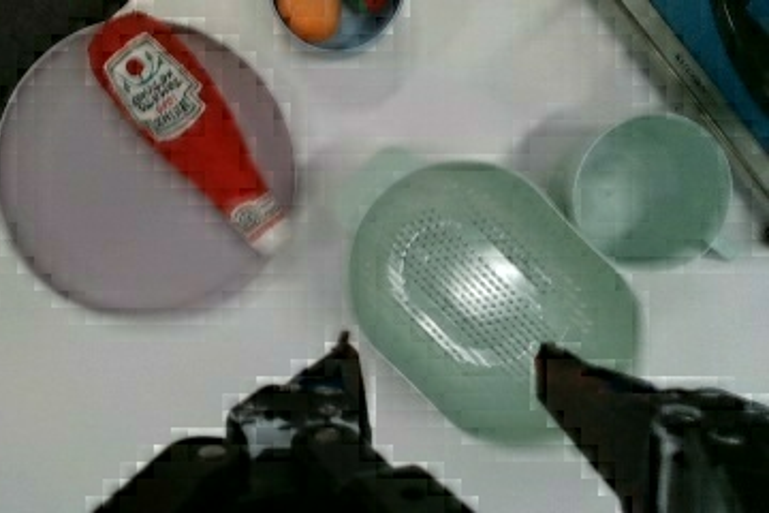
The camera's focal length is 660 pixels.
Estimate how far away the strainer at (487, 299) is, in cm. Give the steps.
Real span ≈ 17.1 cm
Edge pixels: (409, 379), (564, 223)
Apparent span = √((564 - 409)² + (379 - 223)²) = 220 px
Distance = focal length · real span / apparent span = 660 · 17.1 / 220 = 51.3 cm
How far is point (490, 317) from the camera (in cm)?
52.9
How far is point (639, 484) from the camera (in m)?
0.13
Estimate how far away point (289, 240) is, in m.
0.55
